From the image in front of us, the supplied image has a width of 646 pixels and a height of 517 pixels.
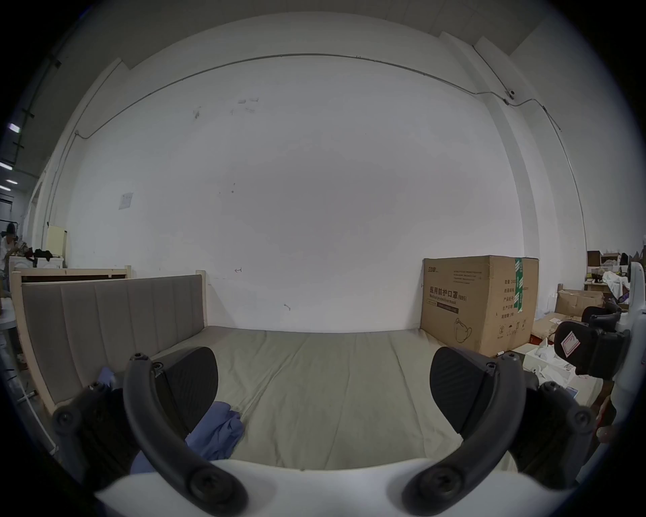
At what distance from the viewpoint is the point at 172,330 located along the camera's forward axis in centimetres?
74.3

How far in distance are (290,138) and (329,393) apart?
152.0 cm

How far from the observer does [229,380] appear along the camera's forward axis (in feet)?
1.799

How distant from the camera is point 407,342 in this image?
37.65 inches

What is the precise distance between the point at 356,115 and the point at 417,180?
0.709m

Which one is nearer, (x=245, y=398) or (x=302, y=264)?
(x=245, y=398)

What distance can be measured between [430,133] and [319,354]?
6.053 feet

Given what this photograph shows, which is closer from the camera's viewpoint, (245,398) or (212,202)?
(245,398)

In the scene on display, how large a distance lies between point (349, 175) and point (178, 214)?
130.7 cm

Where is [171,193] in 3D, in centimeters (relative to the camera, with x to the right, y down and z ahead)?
(-122.8, -53.5, 116.9)

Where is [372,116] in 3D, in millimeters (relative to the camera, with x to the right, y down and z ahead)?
(400, -1159, 1237)

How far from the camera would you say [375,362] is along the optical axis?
753 mm

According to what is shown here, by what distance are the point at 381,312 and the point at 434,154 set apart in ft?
4.315

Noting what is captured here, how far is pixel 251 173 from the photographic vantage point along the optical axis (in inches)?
47.17

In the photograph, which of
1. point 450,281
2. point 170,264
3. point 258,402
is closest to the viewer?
point 258,402

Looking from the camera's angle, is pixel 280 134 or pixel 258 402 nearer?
pixel 258 402

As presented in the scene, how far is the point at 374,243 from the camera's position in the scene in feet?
3.984

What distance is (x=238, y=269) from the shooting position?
1.176m

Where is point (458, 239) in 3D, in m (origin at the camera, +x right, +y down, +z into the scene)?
(1.036, -0.156, 1.229)

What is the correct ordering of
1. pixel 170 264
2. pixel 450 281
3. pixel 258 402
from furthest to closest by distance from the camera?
1. pixel 170 264
2. pixel 450 281
3. pixel 258 402

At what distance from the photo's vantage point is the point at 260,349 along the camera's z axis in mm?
855

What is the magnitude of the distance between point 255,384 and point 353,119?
5.715 feet

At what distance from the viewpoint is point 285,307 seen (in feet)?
3.868
